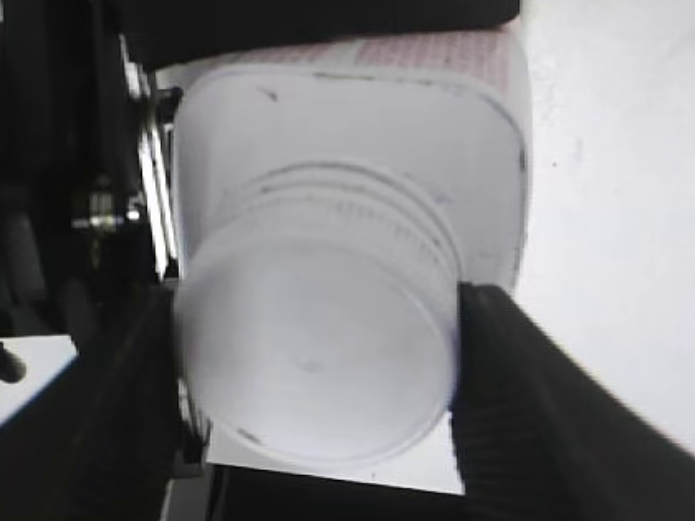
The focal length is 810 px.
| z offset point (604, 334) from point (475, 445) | 5.6 inches. |
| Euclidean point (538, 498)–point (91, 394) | 1.9 inches. |
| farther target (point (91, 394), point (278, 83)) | Point (278, 83). |
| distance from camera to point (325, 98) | 4.5 inches. |
